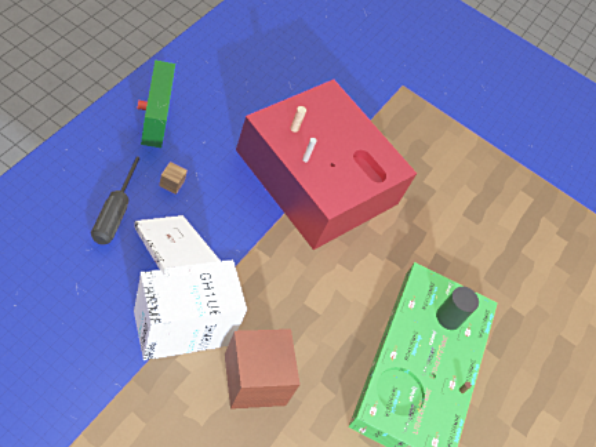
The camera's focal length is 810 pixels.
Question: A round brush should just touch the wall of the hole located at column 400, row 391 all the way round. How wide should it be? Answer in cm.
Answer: 4.5

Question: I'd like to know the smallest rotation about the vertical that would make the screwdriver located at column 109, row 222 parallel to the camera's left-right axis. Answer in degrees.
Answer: 77

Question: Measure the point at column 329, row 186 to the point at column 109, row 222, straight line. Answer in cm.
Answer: 21.6

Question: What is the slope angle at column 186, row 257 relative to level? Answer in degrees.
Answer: 40

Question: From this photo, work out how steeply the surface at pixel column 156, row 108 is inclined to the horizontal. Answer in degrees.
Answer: 0

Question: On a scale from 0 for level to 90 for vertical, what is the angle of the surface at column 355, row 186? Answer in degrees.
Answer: 0

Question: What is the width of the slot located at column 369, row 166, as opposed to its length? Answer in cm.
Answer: 2.1

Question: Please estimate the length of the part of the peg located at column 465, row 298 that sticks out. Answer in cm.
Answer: 4.0

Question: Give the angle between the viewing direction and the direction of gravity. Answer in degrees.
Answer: 36

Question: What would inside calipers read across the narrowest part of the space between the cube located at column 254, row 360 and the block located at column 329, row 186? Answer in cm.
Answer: 12.0

